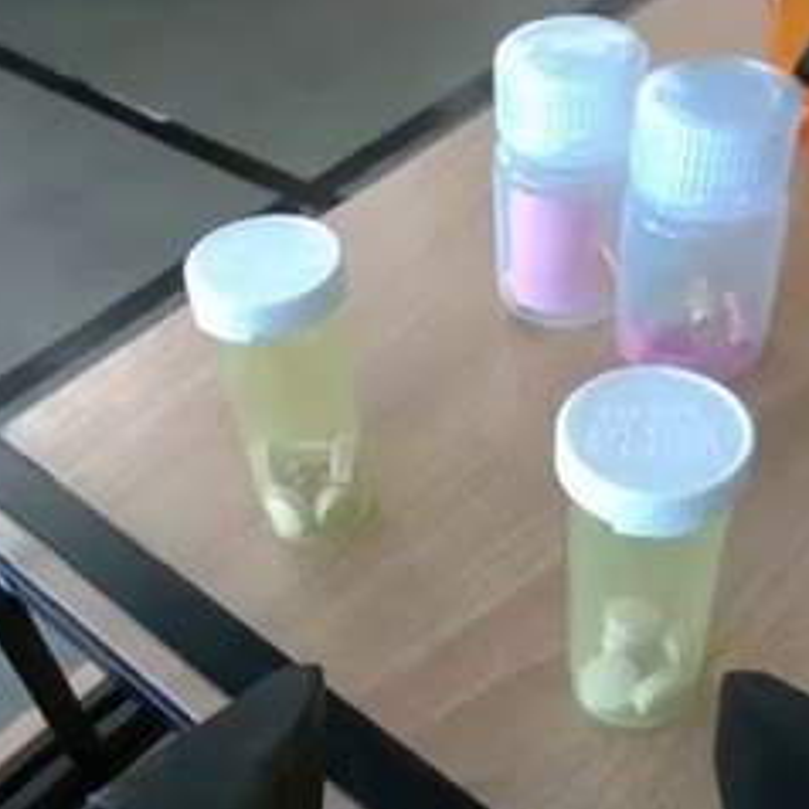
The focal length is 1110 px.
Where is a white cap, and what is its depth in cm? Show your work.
Location: (650, 426)
Opposite edges: (555, 452), (752, 452)
Size in the image = 752 - 555 = 197 px
Physical size ≈ 2.6 cm
Depth = focal length · physical size / size in the image = 1110 · 2.6 / 197 = 14.6 cm
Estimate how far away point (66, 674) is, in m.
0.307
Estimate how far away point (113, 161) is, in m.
2.340
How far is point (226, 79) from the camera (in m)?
2.567
